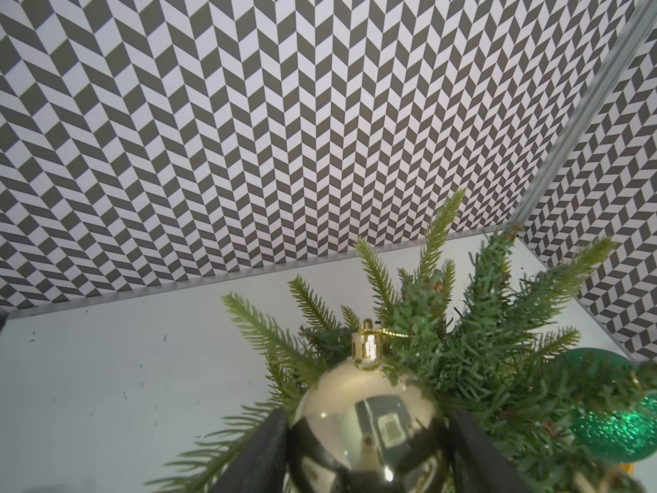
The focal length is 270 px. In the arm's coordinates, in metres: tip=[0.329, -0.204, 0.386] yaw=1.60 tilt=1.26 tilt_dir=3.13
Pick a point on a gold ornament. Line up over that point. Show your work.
Gold ornament: at (368, 427)
Spot straight below the gripper: (351, 416)
Offset right in the image ≈ 0.004 m
Offset up in the image ≈ -0.008 m
Image right, in the arm's axes = (cos(yaw), sin(yaw)) = (cos(1.60), sin(1.60)) = (-0.029, 1.000)
Image up, in the arm's axes = (-sin(yaw), cos(yaw)) = (-1.000, -0.029)
Move = offset right * image right + offset up * image up = 0.004 * (-0.029, 1.000) + (-0.008) * (-1.000, -0.029) = (0.008, 0.004) m
New position = tip + move = (0.329, -0.204) + (0.008, 0.004) = (0.337, -0.200) m
Length of the move = sqrt(0.008^2 + 0.004^2) = 0.009 m
Lined up before moving (within 0.02 m)? 0.009 < 0.02, so yes
